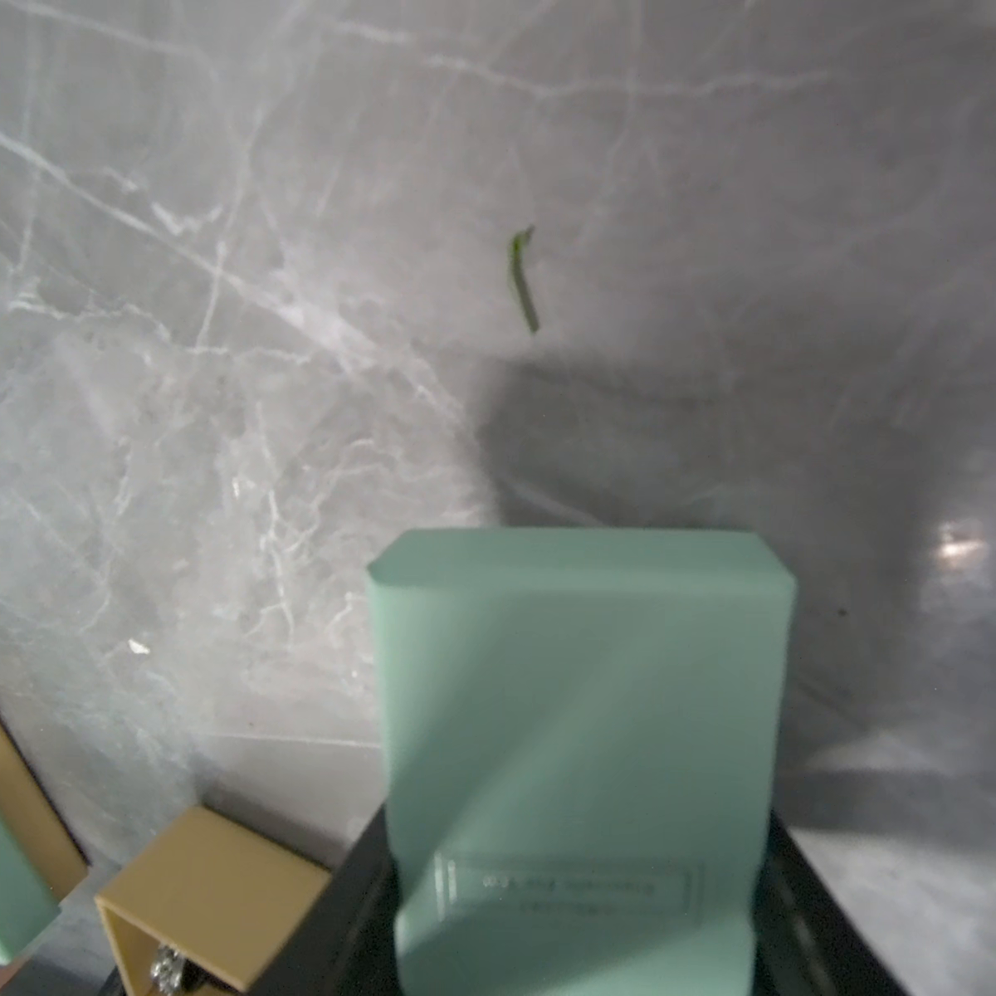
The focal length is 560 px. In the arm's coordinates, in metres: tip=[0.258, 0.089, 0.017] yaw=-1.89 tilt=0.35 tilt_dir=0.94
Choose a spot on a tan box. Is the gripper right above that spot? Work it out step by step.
Tan box: pixel (213, 894)
Going straight down, the gripper lands at: (578, 755)
Offset right in the picture ≈ -0.086 m
Offset up in the picture ≈ -0.053 m
Picture right, in the arm's axes = (cos(yaw), sin(yaw)) = (cos(-1.89), sin(-1.89)) = (-0.314, -0.949)
Picture up, in the arm's axes = (-sin(yaw), cos(yaw)) = (0.949, -0.314)
Move = offset right × picture right + offset up × picture up = -0.086 × (-0.314, -0.949) + (-0.053) × (0.949, -0.314) = (-0.023, 0.098) m
Target = tip + move = (0.258, 0.089) + (-0.023, 0.098) = (0.235, 0.187) m
Distance to move = √((-0.023)² + 0.098²) = 0.101 m
Lined up (within 0.02 m)? 0.101 ≥ 0.02, so no
